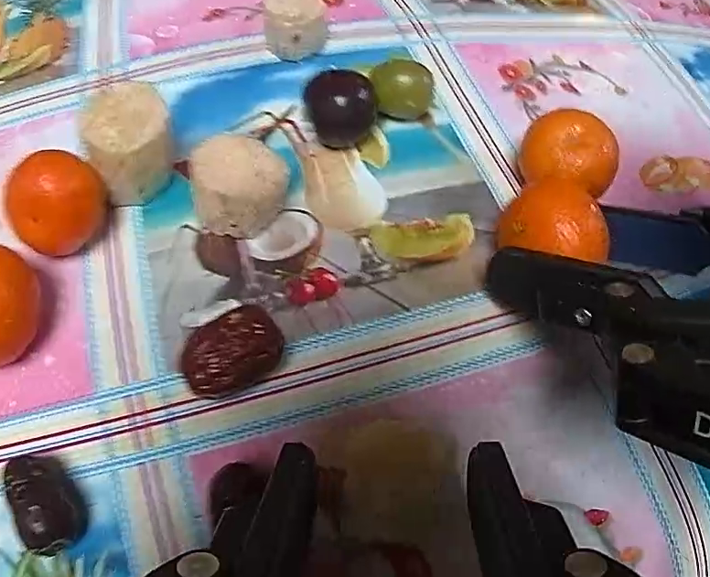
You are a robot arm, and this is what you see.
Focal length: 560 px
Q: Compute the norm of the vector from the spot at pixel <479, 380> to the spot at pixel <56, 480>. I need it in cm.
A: 12.4
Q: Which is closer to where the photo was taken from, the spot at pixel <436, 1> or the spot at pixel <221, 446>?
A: spot at pixel <221, 446>
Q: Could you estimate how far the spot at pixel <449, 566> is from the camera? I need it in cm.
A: 13.4
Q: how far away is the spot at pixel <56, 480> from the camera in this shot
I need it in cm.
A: 12.8
